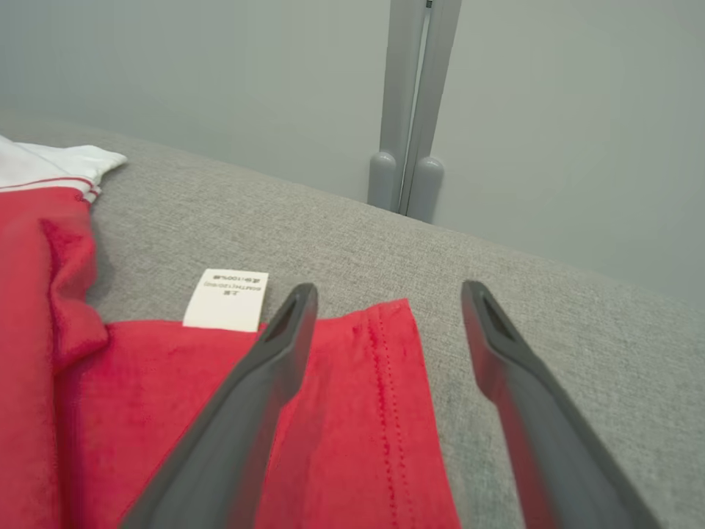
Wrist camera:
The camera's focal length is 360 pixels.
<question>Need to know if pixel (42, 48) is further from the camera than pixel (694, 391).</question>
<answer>yes</answer>
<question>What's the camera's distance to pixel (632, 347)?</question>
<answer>approx. 16.9 cm</answer>
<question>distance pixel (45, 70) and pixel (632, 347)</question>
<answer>approx. 91.9 cm</answer>
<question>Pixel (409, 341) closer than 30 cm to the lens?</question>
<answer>yes</answer>
